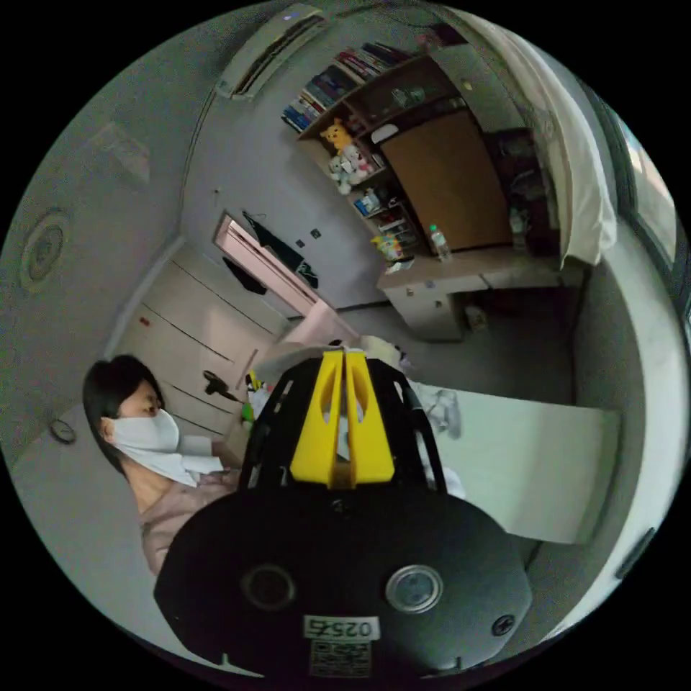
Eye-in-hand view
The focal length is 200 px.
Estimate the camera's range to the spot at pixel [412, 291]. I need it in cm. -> From the lens, the spot at pixel [412, 291] is about 112.0cm away.
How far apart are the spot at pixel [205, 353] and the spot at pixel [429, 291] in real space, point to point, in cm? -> Straight-line distance, the spot at pixel [205, 353] to the spot at pixel [429, 291]: 300.7cm.
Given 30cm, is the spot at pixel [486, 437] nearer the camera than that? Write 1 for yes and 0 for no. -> 0
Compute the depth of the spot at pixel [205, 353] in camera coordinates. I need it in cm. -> The spot at pixel [205, 353] lies at roughly 261.9cm from the camera.
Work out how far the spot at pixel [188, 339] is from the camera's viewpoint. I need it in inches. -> The z-distance from the camera to the spot at pixel [188, 339] is 95.5in.
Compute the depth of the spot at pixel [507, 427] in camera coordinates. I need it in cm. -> The spot at pixel [507, 427] is at a depth of 48.8cm.
